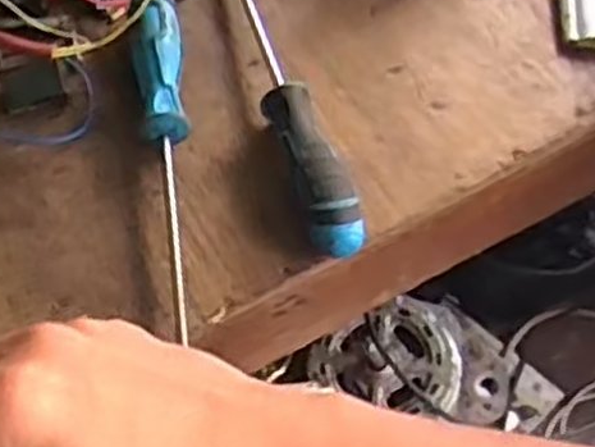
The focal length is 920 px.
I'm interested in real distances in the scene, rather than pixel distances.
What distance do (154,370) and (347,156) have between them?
297 mm

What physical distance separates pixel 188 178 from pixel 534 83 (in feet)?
0.721

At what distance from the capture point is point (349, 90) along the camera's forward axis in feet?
1.928

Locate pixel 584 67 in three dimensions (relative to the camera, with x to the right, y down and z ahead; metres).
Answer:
(0.175, -0.095, 0.603)

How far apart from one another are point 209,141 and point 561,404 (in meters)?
0.447

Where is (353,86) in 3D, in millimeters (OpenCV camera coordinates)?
(34, -84, 589)

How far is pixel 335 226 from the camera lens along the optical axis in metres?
0.497

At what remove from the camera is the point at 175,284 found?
49.1cm

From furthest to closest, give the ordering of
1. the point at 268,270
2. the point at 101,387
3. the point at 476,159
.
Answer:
the point at 476,159
the point at 268,270
the point at 101,387

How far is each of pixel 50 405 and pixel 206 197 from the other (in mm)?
293

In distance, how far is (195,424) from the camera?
0.864 feet

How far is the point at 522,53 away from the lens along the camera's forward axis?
1.990 feet

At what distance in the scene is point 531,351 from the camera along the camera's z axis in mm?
847

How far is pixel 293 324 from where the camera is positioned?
563 millimetres

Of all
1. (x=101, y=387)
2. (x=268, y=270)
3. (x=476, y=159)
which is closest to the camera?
(x=101, y=387)

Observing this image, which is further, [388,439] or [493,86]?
[493,86]

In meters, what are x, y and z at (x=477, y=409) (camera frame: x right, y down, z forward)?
(0.145, 0.151, 0.761)

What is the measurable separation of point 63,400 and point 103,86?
34.0cm

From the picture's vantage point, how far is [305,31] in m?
0.610

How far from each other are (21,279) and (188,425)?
0.268 m

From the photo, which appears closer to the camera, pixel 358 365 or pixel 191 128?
pixel 191 128

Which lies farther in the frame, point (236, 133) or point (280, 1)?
point (280, 1)

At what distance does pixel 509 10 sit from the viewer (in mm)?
627
